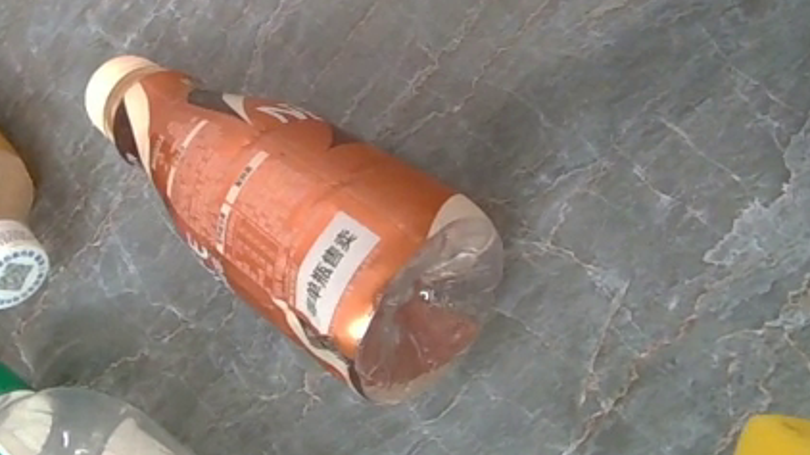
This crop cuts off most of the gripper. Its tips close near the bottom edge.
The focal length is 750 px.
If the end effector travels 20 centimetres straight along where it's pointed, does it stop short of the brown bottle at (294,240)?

no

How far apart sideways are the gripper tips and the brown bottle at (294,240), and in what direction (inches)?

left 0.6 inches

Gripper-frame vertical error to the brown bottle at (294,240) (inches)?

down 0.9 inches

